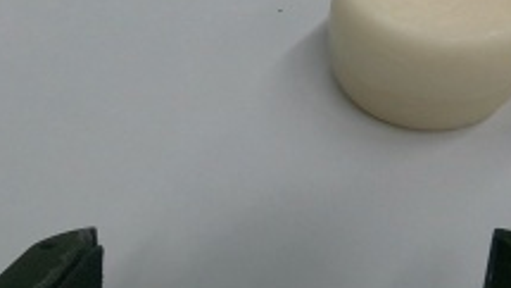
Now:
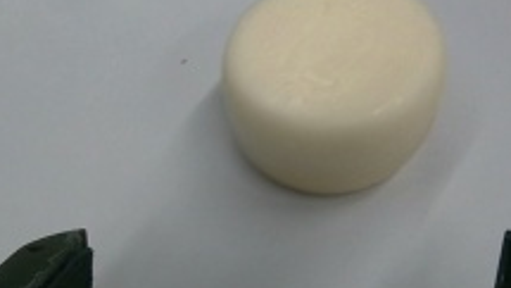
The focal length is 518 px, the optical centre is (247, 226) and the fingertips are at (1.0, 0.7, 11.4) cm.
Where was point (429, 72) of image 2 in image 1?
out of view
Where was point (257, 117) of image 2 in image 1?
[369, 35]
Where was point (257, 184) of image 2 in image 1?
[347, 118]
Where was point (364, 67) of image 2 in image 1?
out of view
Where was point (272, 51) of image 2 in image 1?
out of view
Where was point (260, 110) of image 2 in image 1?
[372, 28]
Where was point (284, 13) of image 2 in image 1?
out of view
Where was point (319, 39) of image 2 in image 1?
out of view
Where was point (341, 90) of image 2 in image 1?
[453, 16]
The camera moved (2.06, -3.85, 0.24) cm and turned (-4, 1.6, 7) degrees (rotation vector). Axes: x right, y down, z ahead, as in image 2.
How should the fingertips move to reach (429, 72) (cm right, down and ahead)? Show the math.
In image 1: out of view, so can't triangulate
Depth ≈ 13.7 cm
Right of the camera = (x − centre x) × depth ÷ focal length = (429 − 247) × 13.7 ÷ 518 = 4.8 cm
Down from the camera = (y − centre y) × depth ÷ focal length = (72 − 226) × 13.7 ÷ 518 = -4.1 cm
From the fingertips = (right, down, depth) − fingertips = (4.8, -4.1, 13.7) − (1.0, 0.7, 11.4) = (3.8, -4.8, 2.3) cm
Would the fingertips close on that exact spot? no
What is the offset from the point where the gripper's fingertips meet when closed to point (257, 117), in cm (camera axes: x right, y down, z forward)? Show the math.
In image 1: (369, 35)
Lens distortion: small
Without the rotation = (369, 35) rotated by (4, -1.6, -7) degrees = (330, -19)
Shift in y = -19 − 117 = -136 px
Pixels from centre = -19 − 226 = -245 px
Depth = (focal length × move down − pixels from centre × move ahead) ÷ shift = (518 × (-3.85) − (-245) × 0.24) ÷ (-136) = (-1994.3 − (-58.8)) ÷ (-136) = -1935.5 ÷ (-136) = 14.2 cm
Right of the camera = (x − centre x) × depth ÷ focal length = (257 − 247) × 14.2 ÷ 518 = 0.3 cm
Down from the camera = (y − centre y) × depth ÷ focal length = (117 − 226) × 14.2 ÷ 518 = -3.0 cm
From the fingertips = (right, down, depth) − fingertips = (0.3, -3.0, 14.2) − (1.0, 0.7, 11.4) = (-0.7, -3.7, 2.8) cm
Would the fingertips close on that exact spot? no
